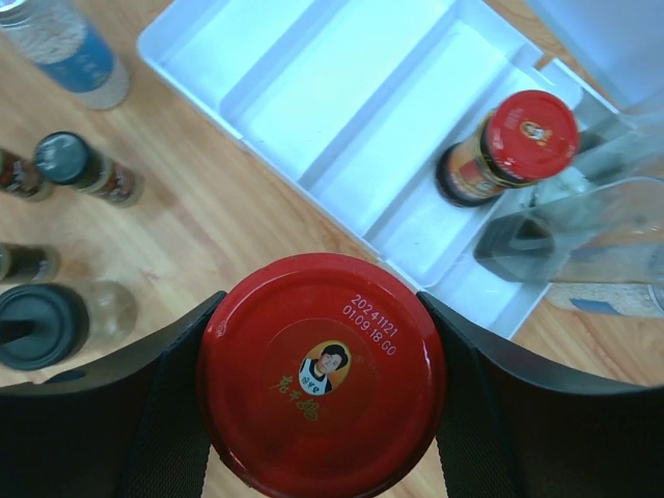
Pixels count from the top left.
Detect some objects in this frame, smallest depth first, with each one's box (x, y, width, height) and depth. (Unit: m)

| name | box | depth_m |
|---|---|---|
| spice bottle | [0, 281, 137, 89] | 0.278 |
| spice bottle | [436, 90, 143, 116] | 0.282 |
| spice bottle | [34, 132, 109, 76] | 0.293 |
| clear plastic container | [474, 177, 190, 106] | 0.299 |
| spice bottle | [0, 0, 130, 110] | 0.304 |
| clear plastic container | [574, 90, 90, 96] | 0.316 |
| spice bottle | [0, 243, 60, 40] | 0.332 |
| white plastic tray | [138, 0, 474, 338] | 0.416 |

